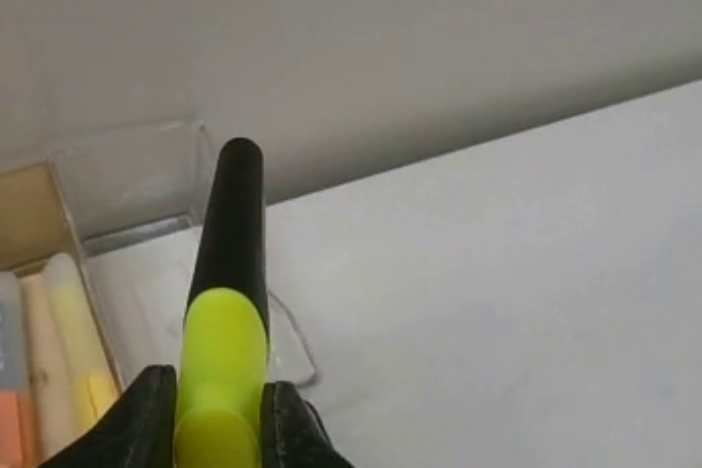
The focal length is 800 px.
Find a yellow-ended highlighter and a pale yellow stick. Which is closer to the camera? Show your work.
Yellow-ended highlighter: at (226, 321), depth: about 14.7 cm
Pale yellow stick: at (51, 379), depth: about 40.3 cm
Comparison: 14.7 < 40.3
Closer: yellow-ended highlighter
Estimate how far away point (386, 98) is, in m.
0.436
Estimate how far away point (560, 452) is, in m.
0.377
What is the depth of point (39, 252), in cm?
43.7
